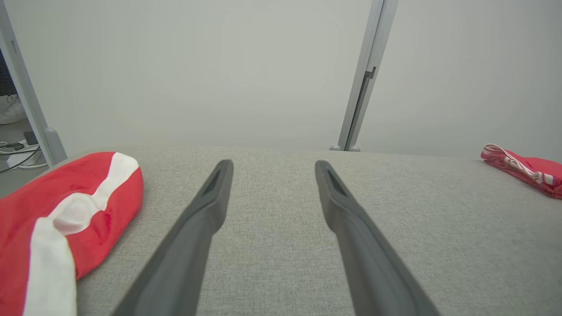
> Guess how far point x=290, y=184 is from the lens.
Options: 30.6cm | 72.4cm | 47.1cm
30.6cm
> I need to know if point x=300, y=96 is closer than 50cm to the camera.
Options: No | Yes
No
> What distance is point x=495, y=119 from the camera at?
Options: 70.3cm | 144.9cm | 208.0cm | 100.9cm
70.3cm
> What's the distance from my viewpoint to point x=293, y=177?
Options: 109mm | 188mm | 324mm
324mm
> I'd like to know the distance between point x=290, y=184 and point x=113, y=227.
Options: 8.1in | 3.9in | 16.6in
8.1in
